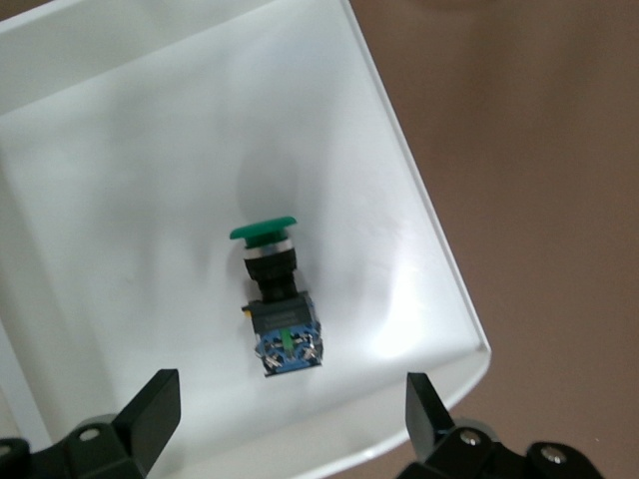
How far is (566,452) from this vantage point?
95 mm

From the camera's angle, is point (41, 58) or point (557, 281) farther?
point (557, 281)

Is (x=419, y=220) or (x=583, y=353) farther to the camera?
(x=583, y=353)

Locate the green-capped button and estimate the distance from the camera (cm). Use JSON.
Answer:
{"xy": [272, 284], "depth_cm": 25.5}

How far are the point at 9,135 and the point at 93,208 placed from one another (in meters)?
0.079

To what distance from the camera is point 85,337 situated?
28.2 cm

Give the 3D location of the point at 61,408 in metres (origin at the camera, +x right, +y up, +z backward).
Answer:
(-0.187, -0.120, -0.274)

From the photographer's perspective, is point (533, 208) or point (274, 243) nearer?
point (274, 243)

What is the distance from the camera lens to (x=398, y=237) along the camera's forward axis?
299 mm

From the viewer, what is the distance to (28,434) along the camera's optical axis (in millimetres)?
261

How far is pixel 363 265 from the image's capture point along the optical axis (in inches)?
11.69

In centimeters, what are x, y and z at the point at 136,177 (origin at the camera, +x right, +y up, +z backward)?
(-13.7, 4.7, -28.4)

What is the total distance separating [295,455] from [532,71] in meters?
0.347

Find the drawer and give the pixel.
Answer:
(131,150)

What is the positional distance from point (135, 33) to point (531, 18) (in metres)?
0.308

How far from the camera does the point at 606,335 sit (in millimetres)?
325

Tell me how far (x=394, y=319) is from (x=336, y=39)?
0.720ft

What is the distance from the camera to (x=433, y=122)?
0.318 meters

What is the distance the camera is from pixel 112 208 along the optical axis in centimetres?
28.3
